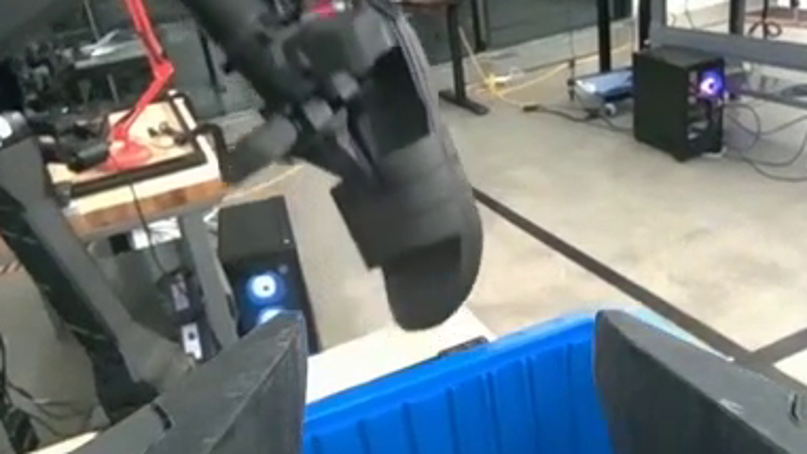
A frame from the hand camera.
Fingertips to the black slide at pixel (409, 191): how far? Reply in plain English.
0.429 m from the fingertips.
